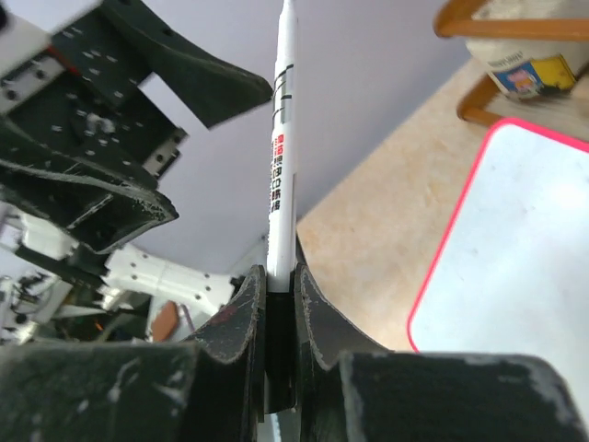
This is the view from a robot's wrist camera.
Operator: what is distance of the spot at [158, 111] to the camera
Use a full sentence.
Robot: In this image, the depth of the spot at [158, 111] is roughly 25.3 centimetres.
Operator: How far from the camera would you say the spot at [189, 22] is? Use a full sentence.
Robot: The camera is separated from the spot at [189, 22] by 59.8 centimetres.
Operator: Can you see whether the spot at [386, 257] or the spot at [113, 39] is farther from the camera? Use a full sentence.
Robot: As for the spot at [386, 257] and the spot at [113, 39], the farther away is the spot at [386, 257].
